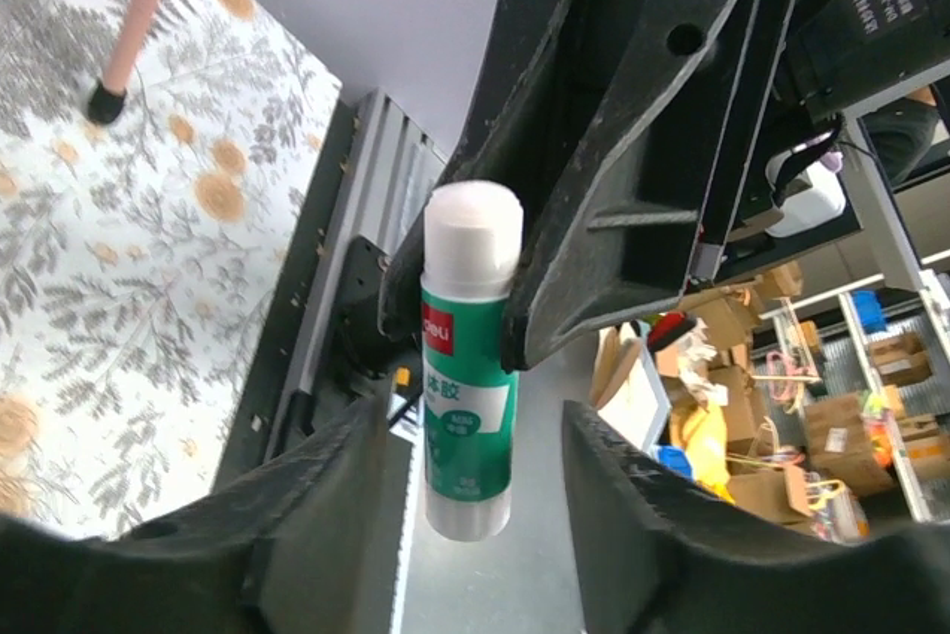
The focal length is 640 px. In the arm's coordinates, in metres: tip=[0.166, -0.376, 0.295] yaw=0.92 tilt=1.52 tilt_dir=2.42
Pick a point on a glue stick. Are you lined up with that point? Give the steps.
Glue stick: at (473, 214)
Going straight down, the gripper lands at: (13, 595)
Gap right in the image ≈ -0.042 m (measured parallel to the ground, though from here the point appears right of the landing spot)
Gap up in the image ≈ 0.008 m
Image right, in the arm's axes = (cos(yaw), sin(yaw)) = (cos(0.92), sin(0.92)) = (0.606, 0.796)
Image up, in the arm's axes = (-sin(yaw), cos(yaw)) = (-0.796, 0.606)
Move = gap right × image right + gap up × image up = -0.042 × (0.606, 0.796) + 0.008 × (-0.796, 0.606) = (-0.032, -0.029) m
Target = tip + move = (0.166, -0.376) + (-0.032, -0.029) = (0.134, -0.405) m
Length of the move = √((-0.032)² + (-0.029)²) = 0.043 m
Lined up (within 0.02 m)? 0.043 ≥ 0.02, so no
